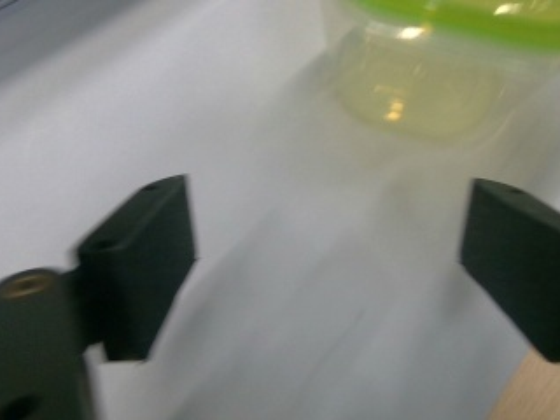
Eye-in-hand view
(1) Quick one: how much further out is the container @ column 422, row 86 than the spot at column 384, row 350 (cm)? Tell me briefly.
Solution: Estimated 4.2 cm.
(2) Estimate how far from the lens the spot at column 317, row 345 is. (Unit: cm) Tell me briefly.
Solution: About 11.5 cm from the camera.
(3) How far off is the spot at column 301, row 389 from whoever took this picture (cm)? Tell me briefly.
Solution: About 11.0 cm.
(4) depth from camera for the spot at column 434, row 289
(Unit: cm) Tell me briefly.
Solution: It's about 12.1 cm away.
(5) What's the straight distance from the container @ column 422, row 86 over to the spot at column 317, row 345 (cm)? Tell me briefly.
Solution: 11.2 cm or so.
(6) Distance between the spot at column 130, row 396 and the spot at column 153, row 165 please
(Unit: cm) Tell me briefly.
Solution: Approximately 7.7 cm.
